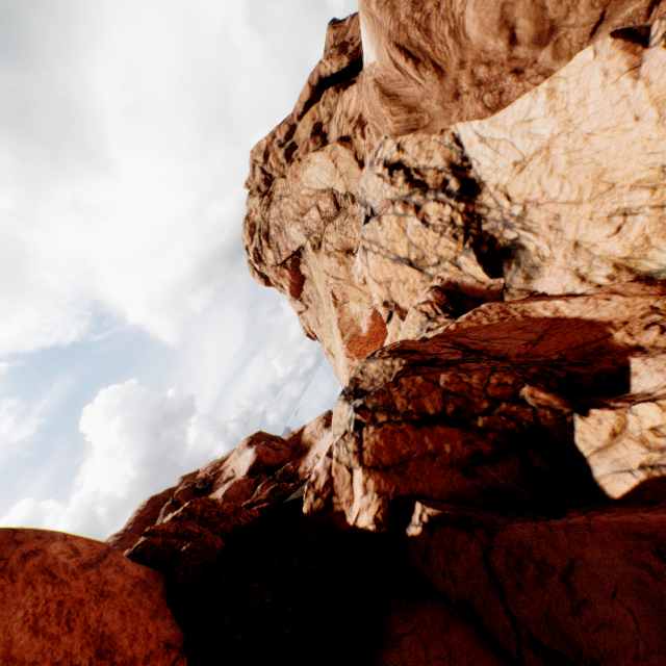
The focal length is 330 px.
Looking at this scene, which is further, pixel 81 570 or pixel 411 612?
pixel 81 570

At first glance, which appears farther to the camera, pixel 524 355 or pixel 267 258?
pixel 267 258

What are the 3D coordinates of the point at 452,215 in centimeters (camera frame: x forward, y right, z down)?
(1387, 496, -488)

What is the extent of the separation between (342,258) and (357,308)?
4.35 meters

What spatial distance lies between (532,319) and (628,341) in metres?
2.62

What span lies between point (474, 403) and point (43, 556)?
30.9 feet

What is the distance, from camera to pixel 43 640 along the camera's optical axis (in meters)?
5.39

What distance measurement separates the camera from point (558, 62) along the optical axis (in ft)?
34.0

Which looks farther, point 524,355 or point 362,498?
point 524,355

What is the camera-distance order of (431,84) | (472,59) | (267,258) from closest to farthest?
(472,59)
(431,84)
(267,258)

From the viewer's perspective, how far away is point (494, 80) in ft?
38.0

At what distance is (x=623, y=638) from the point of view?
137 inches

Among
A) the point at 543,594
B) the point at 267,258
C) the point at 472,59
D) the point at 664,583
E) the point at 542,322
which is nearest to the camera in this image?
the point at 664,583

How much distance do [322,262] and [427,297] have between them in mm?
16364

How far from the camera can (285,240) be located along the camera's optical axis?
33.6m

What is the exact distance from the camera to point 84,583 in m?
6.25

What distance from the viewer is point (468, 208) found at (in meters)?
13.5

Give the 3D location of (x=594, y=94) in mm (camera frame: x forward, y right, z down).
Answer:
(9641, 7577, -6914)

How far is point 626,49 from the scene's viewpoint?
9.02 meters

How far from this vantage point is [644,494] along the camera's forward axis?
5273 mm

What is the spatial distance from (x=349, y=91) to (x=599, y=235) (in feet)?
87.0

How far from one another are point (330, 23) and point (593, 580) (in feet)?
165

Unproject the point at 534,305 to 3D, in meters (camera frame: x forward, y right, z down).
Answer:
(10.44, 6.31, -0.86)
